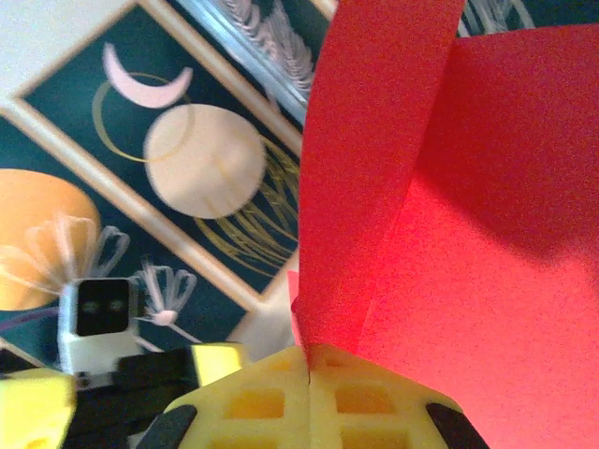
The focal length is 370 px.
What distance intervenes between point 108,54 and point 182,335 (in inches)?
23.15

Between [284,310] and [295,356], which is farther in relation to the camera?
[284,310]

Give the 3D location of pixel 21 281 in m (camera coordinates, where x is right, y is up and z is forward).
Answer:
(-0.505, -0.096, 0.665)

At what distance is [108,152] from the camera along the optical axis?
28.64 inches

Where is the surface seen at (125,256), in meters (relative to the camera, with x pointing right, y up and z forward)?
(-0.345, -0.056, 0.732)

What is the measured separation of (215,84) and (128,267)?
434 millimetres

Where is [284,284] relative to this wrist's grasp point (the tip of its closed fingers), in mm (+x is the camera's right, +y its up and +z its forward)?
(-34, -94, 754)

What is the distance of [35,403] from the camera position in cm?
17.1

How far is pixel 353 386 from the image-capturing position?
0.231 ft

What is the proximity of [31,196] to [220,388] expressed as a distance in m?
0.78

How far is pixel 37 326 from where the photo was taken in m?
0.59

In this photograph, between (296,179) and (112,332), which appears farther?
(296,179)

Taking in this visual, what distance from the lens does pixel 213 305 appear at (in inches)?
31.00

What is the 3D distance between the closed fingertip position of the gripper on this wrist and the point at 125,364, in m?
0.22

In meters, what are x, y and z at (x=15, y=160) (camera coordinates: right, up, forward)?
(-0.521, 0.125, 0.671)

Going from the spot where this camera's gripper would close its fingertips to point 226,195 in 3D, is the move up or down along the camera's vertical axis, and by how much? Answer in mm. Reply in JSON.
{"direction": "up", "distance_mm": 106}

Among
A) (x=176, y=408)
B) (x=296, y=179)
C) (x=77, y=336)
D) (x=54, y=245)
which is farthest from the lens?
(x=296, y=179)

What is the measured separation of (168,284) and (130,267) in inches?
3.25

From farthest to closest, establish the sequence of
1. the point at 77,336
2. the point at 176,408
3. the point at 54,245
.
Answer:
the point at 54,245
the point at 77,336
the point at 176,408

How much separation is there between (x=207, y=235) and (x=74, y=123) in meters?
0.33

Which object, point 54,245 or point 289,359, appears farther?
point 54,245

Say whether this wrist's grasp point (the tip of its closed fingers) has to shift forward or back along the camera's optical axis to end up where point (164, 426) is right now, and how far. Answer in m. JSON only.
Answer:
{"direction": "back", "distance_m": 0.033}

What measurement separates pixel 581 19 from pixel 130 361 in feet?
1.87

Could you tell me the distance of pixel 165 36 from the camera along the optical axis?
0.78m

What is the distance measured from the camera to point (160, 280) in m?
0.75

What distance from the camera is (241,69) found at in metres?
0.84

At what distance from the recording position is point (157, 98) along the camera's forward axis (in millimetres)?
765
